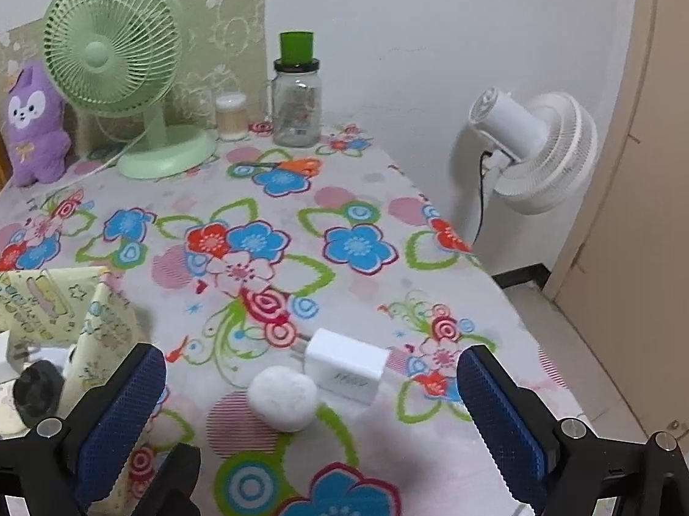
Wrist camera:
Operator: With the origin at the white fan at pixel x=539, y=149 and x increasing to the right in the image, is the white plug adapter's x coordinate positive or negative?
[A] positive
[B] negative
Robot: B
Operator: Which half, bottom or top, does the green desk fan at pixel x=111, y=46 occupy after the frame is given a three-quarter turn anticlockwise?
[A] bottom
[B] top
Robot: B
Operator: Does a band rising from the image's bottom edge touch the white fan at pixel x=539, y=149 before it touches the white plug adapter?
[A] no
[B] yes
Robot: A
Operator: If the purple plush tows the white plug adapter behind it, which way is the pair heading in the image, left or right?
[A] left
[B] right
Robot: A
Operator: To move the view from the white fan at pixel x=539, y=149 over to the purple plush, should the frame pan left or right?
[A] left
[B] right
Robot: A
